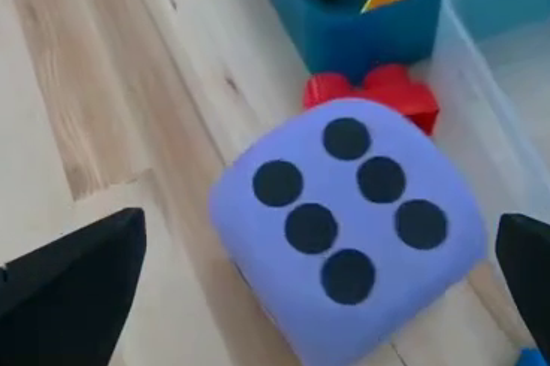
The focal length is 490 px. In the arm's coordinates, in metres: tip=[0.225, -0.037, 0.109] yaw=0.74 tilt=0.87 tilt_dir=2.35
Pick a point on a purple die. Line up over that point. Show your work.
Purple die: pixel (345, 214)
Going straight down, the gripper lands at: (319, 278)
Offset right in the picture ≈ 0.010 m
Offset up in the picture ≈ 0.021 m
Picture right, in the arm's axes = (cos(yaw), sin(yaw)) = (cos(0.74), sin(0.74)) = (0.738, 0.674)
Picture up, in the arm's axes = (-sin(yaw), cos(yaw)) = (-0.674, 0.738)
Move = offset right × picture right + offset up × picture up = 0.010 × (0.738, 0.674) + 0.021 × (-0.674, 0.738) = (-0.007, 0.022) m
New position = tip + move = (0.225, -0.037) + (-0.007, 0.022) = (0.218, -0.015) m
Distance to move = √((-0.007)² + 0.022²) = 0.023 m
Lined up before moving (within 0.02 m)? 0.023 ≥ 0.02, so no
